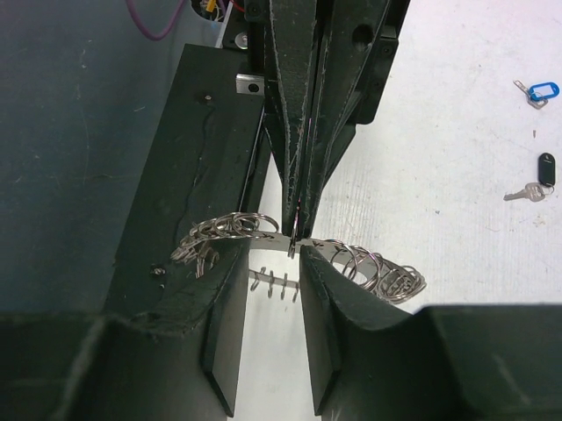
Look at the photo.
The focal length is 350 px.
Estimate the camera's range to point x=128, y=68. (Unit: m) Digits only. 0.493
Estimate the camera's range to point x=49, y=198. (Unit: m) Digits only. 0.436
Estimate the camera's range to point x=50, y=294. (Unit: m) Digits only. 0.402
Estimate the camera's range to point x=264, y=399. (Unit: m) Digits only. 0.370
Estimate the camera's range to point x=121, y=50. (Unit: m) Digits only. 0.502
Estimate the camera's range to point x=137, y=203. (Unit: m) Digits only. 0.433
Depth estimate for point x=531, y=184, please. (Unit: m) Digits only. 0.442
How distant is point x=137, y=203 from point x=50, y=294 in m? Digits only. 0.144
